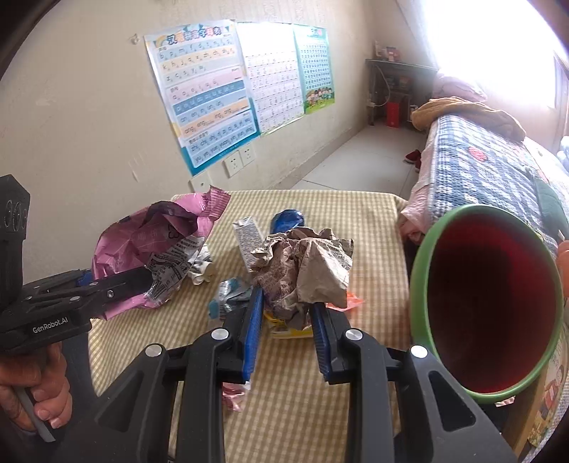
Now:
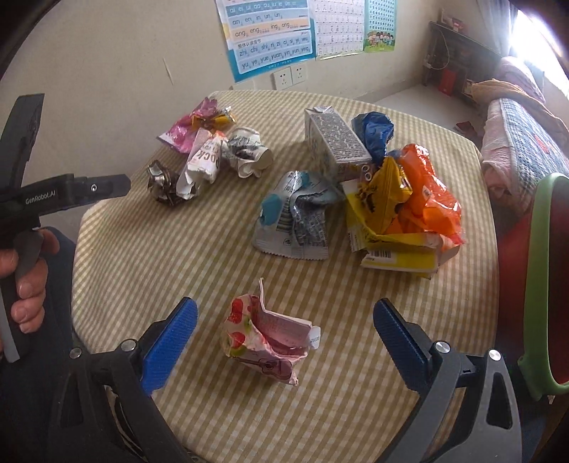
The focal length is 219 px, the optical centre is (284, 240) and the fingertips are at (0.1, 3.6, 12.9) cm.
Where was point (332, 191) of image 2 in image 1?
[252, 289]
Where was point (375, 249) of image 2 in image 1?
[276, 327]
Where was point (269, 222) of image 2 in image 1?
[214, 317]
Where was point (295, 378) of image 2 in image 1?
[237, 407]
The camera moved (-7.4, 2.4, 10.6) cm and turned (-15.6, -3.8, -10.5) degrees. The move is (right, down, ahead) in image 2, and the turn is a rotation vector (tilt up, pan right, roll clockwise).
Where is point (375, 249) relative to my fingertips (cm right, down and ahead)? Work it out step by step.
In image 1: (276, 327)
Lens distortion: too large to triangulate
Depth by eye ≈ 16.1 cm
Right of the camera ≈ 7.1 cm
Down from the camera ≈ 0.7 cm
From the fingertips = (right, down, depth) - fingertips = (7.1, 0.7, 16.1) - (0.1, 3.6, 12.9) = (7.0, -2.9, 3.2) cm
Would closing now pinch that exact spot? no
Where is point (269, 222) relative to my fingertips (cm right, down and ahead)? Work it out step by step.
In image 1: (214, 317)
Lens distortion: too large to triangulate
Depth by eye ≈ 18.9 cm
Right of the camera = (x - centre x) · depth / focal length = (269 - 284) · 18.9 / 219 = -1.3 cm
Down from the camera = (y - centre y) · depth / focal length = (222 - 240) · 18.9 / 219 = -1.6 cm
From the fingertips = (right, down, depth) - fingertips = (-1.3, -1.6, 18.9) - (0.1, 3.6, 12.9) = (-1.4, -5.2, 6.0) cm
Would closing now pinch that exact spot? no
